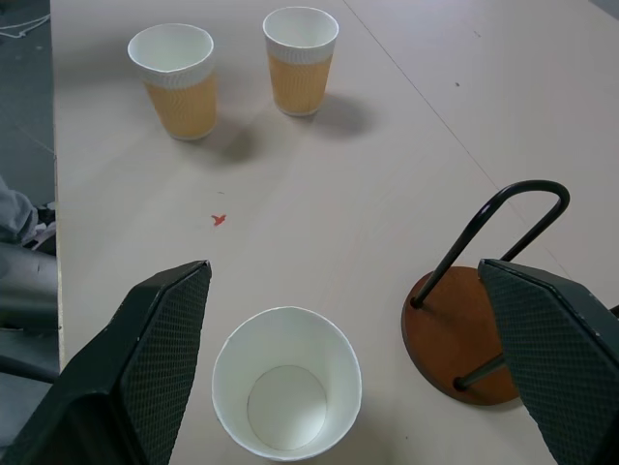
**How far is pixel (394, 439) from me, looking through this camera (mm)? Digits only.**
254

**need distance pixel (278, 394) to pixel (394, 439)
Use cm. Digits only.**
8.3

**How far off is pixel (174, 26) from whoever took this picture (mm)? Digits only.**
344

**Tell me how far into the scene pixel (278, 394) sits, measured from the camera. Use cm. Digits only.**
26.1

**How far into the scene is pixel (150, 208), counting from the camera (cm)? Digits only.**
33.7

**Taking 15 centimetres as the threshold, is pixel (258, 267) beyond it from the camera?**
yes

